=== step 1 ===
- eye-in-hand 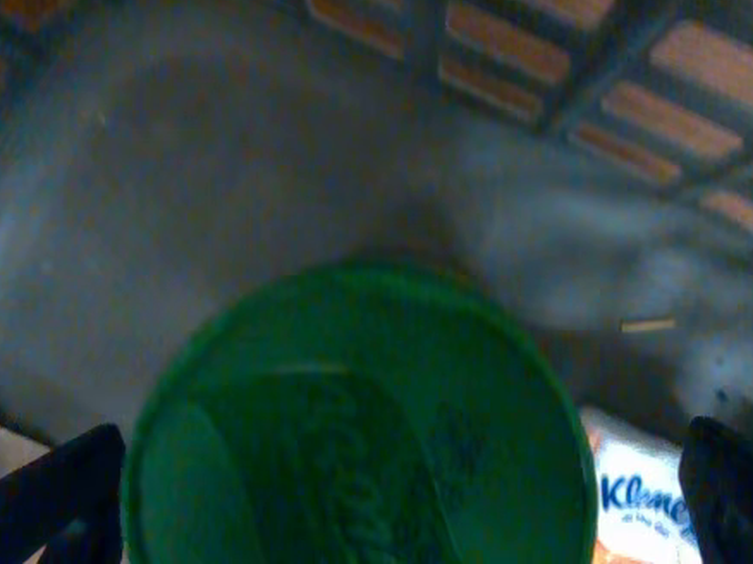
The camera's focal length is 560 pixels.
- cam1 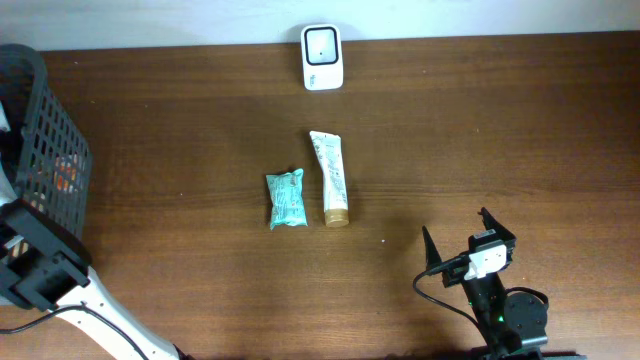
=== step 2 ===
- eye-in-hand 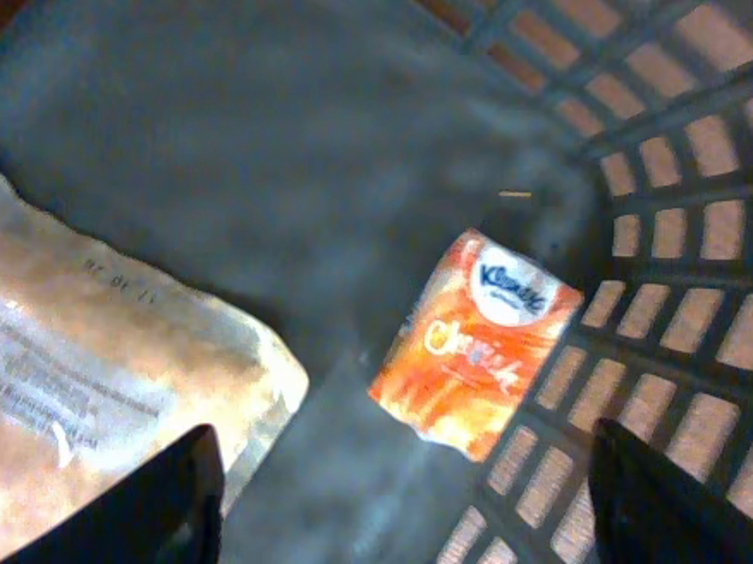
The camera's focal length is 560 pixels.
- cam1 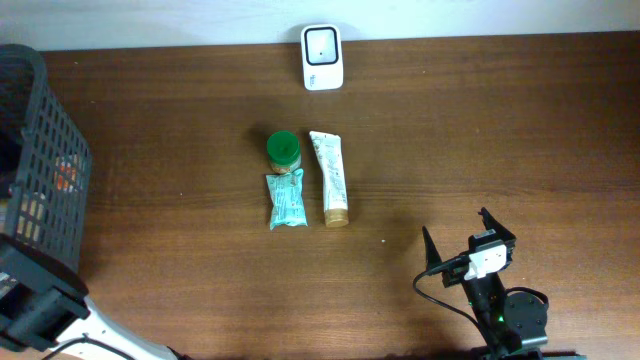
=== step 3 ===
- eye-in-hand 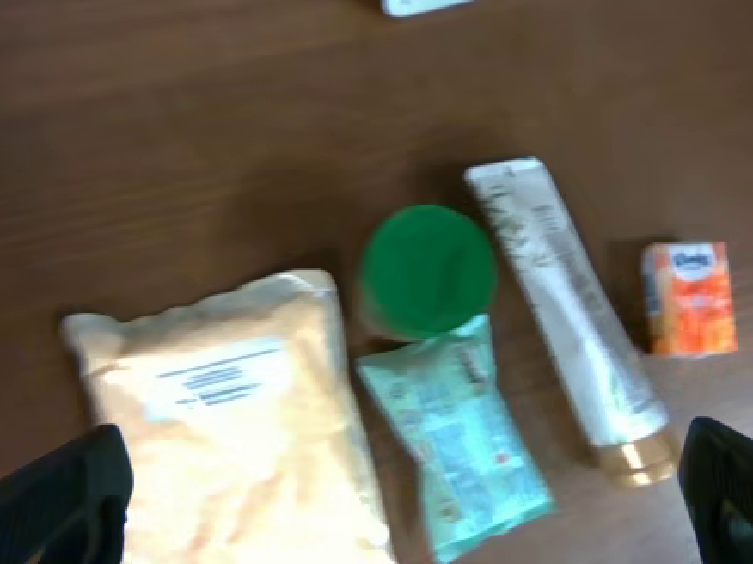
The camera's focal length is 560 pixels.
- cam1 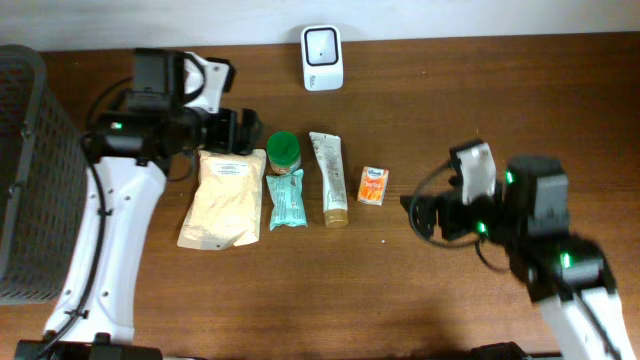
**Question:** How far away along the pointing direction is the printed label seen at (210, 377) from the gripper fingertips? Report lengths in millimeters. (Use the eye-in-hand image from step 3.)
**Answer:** 175

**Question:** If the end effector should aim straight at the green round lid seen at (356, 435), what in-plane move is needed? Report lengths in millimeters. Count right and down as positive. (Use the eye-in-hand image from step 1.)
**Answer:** (-6, -20)

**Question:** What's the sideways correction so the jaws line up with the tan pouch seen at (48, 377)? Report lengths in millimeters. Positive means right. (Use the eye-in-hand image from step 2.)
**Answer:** -118

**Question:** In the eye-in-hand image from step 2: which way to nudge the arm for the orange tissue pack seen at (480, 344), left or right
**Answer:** right

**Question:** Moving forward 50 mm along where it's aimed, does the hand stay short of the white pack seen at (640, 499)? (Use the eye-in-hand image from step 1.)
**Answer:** No

